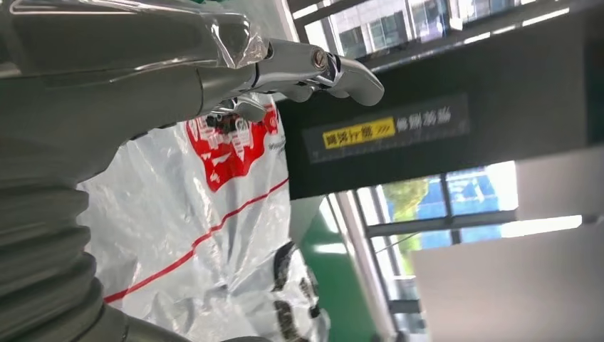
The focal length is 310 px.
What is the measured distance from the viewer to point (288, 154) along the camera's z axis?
368mm
